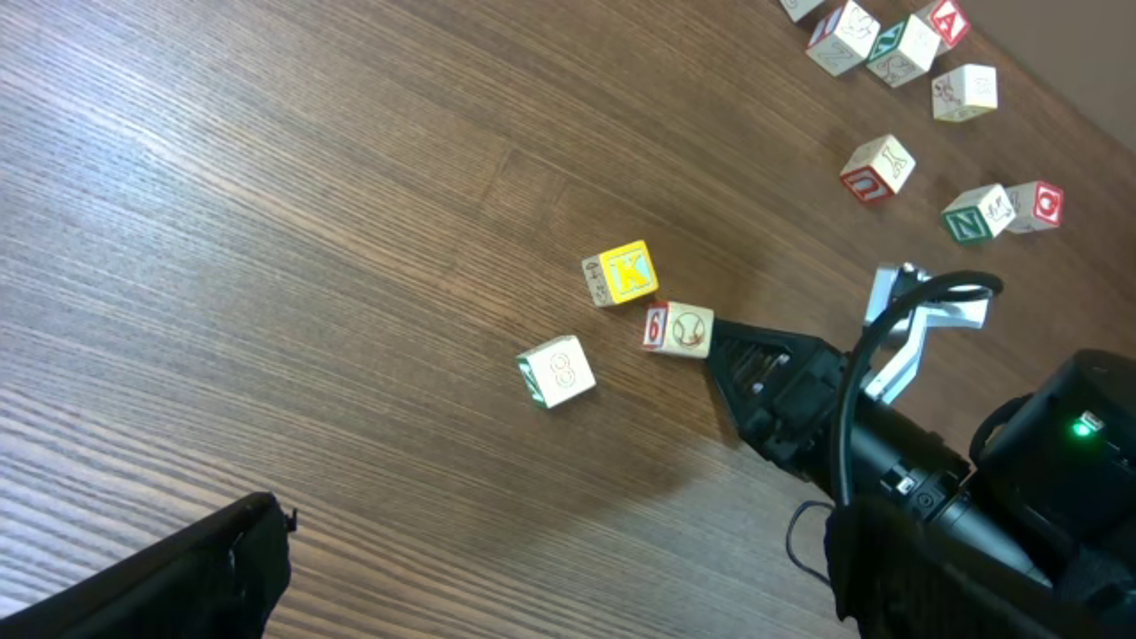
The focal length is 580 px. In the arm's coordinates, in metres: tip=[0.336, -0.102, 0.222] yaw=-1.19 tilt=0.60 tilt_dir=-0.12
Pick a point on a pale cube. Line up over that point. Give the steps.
Pale cube: at (554, 364)
Going straight down, the gripper lands at: (433, 406)
Gap right in the picture ~ 0.060 m
Gap up in the picture ~ 0.023 m
Picture right, in the arm's axes = (cos(yaw), sin(yaw)) = (cos(-1.19), sin(-1.19)) = (0.372, -0.928)
Picture up, in the arm's axes = (-sin(yaw), cos(yaw)) = (0.928, 0.372)
Move = gap right * picture right + gap up * picture up = 0.060 * (0.372, -0.928) + 0.023 * (0.928, 0.372) = (0.044, -0.047) m
New position = tip + move = (0.336, -0.102) + (0.044, -0.047) = (0.380, -0.149) m
Distance to move = sqrt(0.044**2 + (-0.047)**2) = 0.064 m
Lined up already (within 0.02 m)? 0.064 >= 0.02, so no
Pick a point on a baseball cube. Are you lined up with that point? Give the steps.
Baseball cube: at (877, 169)
Going straight down, the gripper lands at: (433, 406)
Gap right in the picture ~ 0.281 m
Gap up in the picture ~ 0.153 m
Picture right, in the arm's axes = (cos(yaw), sin(yaw)) = (cos(-1.19), sin(-1.19)) = (0.372, -0.928)
Picture up, in the arm's axes = (-sin(yaw), cos(yaw)) = (0.928, 0.372)
Move = gap right * picture right + gap up * picture up = 0.281 * (0.372, -0.928) + 0.153 * (0.928, 0.372) = (0.247, -0.204) m
New position = tip + move = (0.336, -0.102) + (0.247, -0.204) = (0.583, -0.306) m
Distance to move = sqrt(0.247**2 + (-0.204)**2) = 0.320 m
Lined up (within 0.02 m)? 0.320 >= 0.02, so no
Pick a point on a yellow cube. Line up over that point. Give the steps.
Yellow cube: at (622, 277)
Going straight down, the gripper lands at: (433, 406)
Gap right in the picture ~ 0.098 m
Gap up in the picture ~ 0.072 m
Picture right, in the arm's axes = (cos(yaw), sin(yaw)) = (cos(-1.19), sin(-1.19)) = (0.372, -0.928)
Picture up, in the arm's axes = (-sin(yaw), cos(yaw)) = (0.928, 0.372)
Move = gap right * picture right + gap up * picture up = 0.098 * (0.372, -0.928) + 0.072 * (0.928, 0.372) = (0.103, -0.064) m
New position = tip + move = (0.336, -0.102) + (0.103, -0.064) = (0.439, -0.166) m
Distance to move = sqrt(0.103**2 + (-0.064)**2) = 0.121 m
Lined up already (within 0.02 m)? 0.121 >= 0.02, so no
